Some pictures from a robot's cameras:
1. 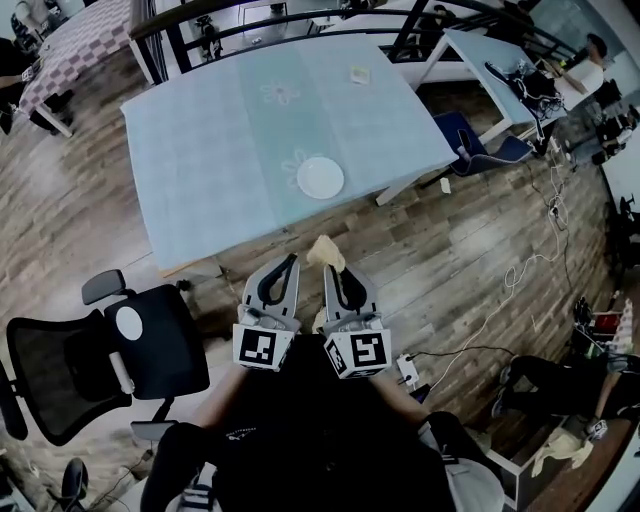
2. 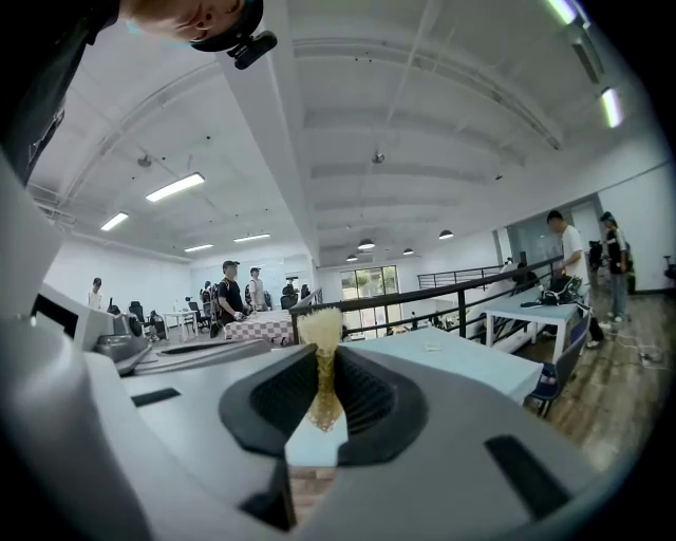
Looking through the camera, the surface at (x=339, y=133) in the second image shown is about 2.3 meters away.
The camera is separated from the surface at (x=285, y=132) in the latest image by 0.9 meters.
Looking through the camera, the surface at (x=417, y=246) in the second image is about 6.4 meters away.
